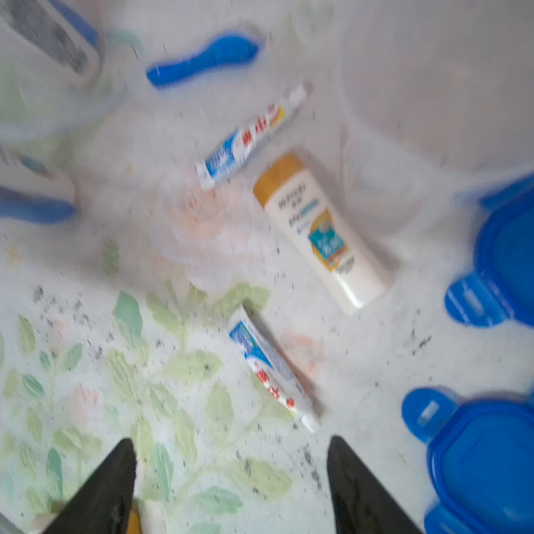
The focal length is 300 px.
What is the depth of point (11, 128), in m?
0.35
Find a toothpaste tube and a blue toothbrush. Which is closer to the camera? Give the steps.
Toothpaste tube: pixel (271, 367), depth ~ 23.5 cm
Blue toothbrush: pixel (202, 60), depth ~ 26.3 cm
Compare the depths: 23.5 < 26.3
Closer: toothpaste tube
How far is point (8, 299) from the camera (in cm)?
35.1
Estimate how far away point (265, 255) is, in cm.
25.3
